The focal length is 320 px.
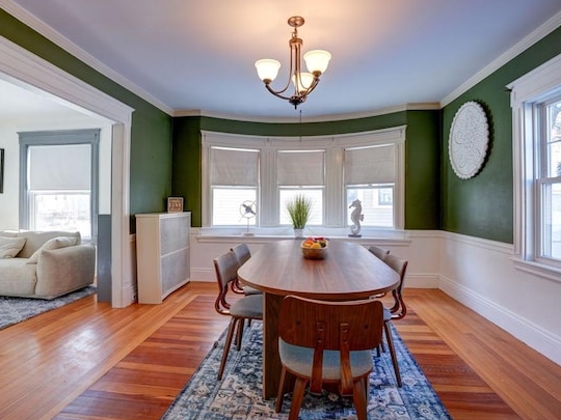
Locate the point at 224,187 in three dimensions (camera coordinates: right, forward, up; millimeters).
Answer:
(-854, 4832, 350)

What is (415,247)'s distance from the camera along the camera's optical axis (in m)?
4.38

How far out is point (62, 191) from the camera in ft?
15.7

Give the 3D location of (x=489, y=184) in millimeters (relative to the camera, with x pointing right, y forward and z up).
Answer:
(2088, 3273, 261)

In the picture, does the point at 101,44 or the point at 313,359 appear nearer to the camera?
the point at 313,359

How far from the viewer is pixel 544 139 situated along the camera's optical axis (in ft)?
8.83

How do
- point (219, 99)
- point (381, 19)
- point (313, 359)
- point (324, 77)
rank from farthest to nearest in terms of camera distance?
point (219, 99) → point (324, 77) → point (381, 19) → point (313, 359)

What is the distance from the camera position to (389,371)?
2242 mm

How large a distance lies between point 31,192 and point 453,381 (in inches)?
231

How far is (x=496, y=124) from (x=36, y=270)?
5.19 m

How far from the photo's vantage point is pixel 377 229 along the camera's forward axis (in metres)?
4.64

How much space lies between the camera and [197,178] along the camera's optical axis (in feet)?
15.1

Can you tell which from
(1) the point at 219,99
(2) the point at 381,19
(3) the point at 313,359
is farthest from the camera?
(1) the point at 219,99

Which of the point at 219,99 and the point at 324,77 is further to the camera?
the point at 219,99

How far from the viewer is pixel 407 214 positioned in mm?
4391

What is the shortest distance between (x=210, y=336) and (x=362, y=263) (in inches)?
59.5

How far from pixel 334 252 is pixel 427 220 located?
2334mm

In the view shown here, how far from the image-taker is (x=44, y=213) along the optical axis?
15.9ft

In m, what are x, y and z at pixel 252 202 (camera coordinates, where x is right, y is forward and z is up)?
(-0.43, 4.85, 0.11)

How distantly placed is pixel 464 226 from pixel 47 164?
5895 mm

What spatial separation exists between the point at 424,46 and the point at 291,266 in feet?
7.18

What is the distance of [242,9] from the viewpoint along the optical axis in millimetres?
2139

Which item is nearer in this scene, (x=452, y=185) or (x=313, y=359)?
(x=313, y=359)
